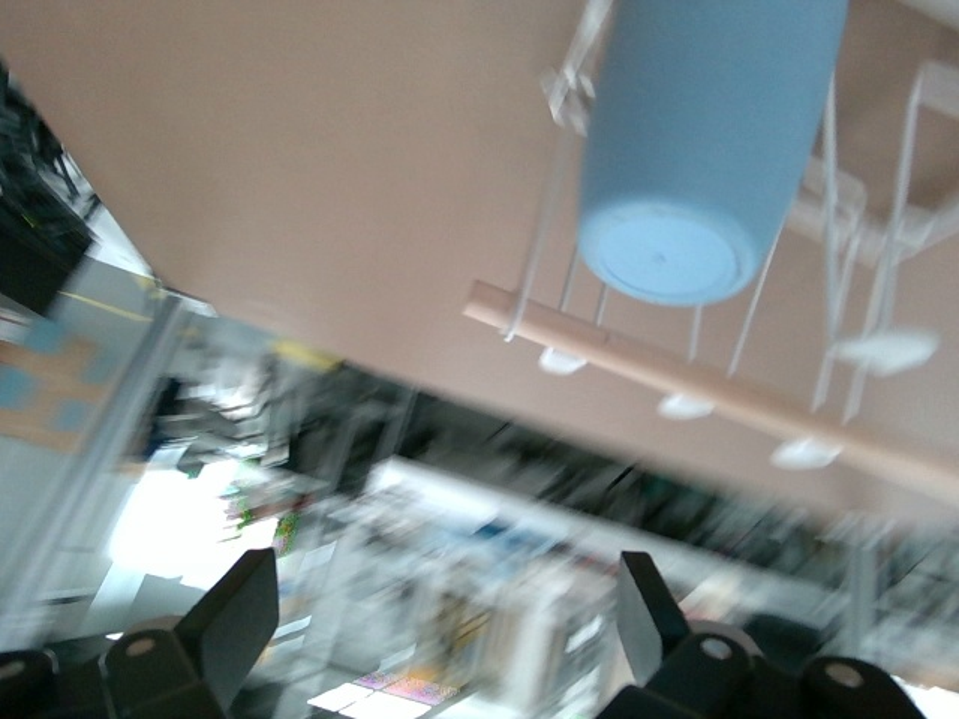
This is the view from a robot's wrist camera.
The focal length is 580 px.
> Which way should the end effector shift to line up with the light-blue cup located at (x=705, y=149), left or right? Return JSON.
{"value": "right"}
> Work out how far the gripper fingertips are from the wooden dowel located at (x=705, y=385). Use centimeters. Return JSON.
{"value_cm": 11.8}
